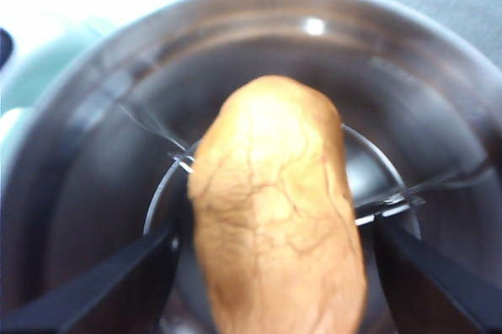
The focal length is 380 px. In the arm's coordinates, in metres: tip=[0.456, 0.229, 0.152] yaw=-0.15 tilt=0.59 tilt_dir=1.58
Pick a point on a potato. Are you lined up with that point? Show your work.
Potato: at (278, 246)
Spot straight below the gripper: (279, 228)
Error right in the image ≈ 0.002 m
Error up in the image ≈ -0.005 m
Image right, in the arm's axes = (cos(yaw), sin(yaw)) = (cos(-0.15), sin(-0.15)) = (0.989, -0.149)
Image up, in the arm's axes = (-sin(yaw), cos(yaw)) = (0.149, 0.989)
Move = error right × image right + error up × image up = 0.002 × (0.989, -0.149) + (-0.005) × (0.149, 0.989) = (0.001, -0.005) m
Goal = tip + move = (0.456, 0.229) + (0.001, -0.005) = (0.457, 0.224) m
Length of the move = √(0.001² + (-0.005)²) = 0.005 m
Lined up (within 0.02 m)? 0.005 < 0.02, so yes
